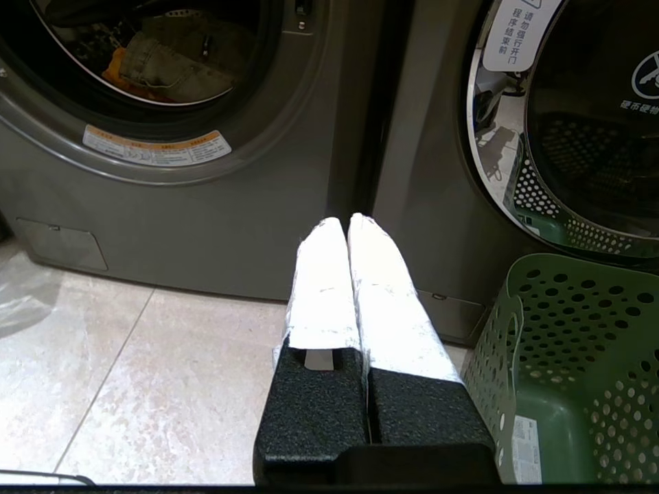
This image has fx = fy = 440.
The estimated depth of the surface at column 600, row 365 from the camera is 77 centimeters.
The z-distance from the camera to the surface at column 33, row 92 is 65 centimeters.
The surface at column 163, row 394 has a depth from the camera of 76 centimeters.
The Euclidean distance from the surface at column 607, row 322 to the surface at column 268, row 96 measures 62 centimeters.
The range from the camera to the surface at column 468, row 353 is 88 centimeters.
